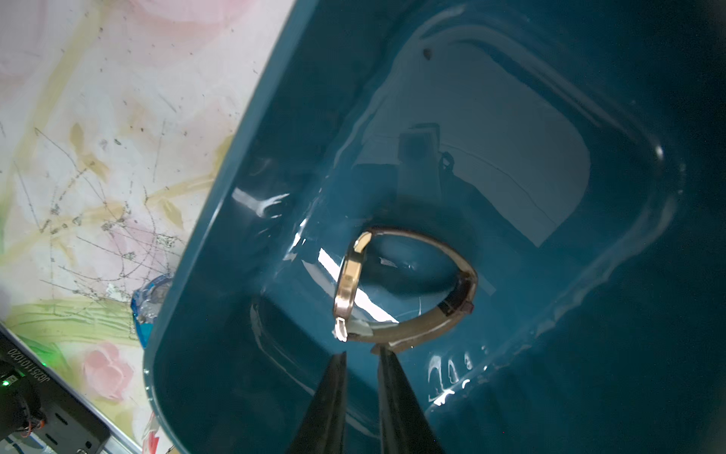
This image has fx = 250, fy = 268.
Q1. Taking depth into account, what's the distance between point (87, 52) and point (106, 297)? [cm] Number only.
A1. 16.6

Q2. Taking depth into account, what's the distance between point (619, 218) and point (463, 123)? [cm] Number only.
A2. 7.9

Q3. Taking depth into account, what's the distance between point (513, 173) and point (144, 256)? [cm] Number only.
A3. 24.3

